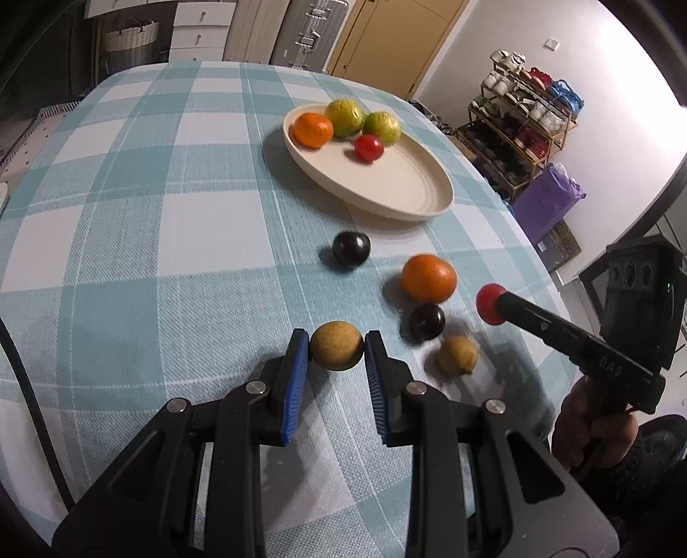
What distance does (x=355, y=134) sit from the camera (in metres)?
0.278

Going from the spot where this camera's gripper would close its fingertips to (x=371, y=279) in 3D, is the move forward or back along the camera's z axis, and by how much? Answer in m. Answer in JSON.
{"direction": "forward", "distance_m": 0.058}

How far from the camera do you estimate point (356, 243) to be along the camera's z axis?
17.4cm

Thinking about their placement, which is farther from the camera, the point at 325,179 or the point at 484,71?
the point at 484,71

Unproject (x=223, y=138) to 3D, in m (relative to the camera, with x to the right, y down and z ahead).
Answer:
(-0.113, -0.129, 0.223)

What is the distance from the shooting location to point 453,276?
0.569ft

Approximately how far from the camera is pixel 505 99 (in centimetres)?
115.2

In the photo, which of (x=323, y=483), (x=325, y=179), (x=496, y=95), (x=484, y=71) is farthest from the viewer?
(x=484, y=71)

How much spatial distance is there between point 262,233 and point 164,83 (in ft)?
1.130

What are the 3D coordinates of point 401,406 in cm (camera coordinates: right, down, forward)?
(2.1, 4.6, 7.7)

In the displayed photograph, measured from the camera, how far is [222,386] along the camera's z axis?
0.376 ft

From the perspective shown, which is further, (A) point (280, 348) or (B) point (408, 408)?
(A) point (280, 348)

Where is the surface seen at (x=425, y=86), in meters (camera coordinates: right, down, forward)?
(0.888, -1.825, 2.079)

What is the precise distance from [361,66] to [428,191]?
2283 mm

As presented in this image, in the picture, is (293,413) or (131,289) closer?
(293,413)

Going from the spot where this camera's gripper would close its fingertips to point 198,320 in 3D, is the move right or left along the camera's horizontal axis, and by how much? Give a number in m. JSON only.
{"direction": "left", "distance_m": 0.076}

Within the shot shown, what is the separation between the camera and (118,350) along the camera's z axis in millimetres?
99

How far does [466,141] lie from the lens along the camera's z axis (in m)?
1.517

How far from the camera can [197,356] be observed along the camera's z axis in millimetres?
118

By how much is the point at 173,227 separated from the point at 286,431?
0.149 meters

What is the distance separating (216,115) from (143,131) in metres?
0.089

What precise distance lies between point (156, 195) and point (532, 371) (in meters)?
0.373

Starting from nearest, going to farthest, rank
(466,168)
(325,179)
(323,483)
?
(323,483), (325,179), (466,168)

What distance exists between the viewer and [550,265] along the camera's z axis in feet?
4.103

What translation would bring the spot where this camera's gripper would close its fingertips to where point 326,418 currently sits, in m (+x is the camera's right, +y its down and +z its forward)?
(-0.005, 0.045, -0.006)

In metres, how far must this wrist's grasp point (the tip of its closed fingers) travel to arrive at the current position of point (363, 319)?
0.041

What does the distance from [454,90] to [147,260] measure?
8.546ft
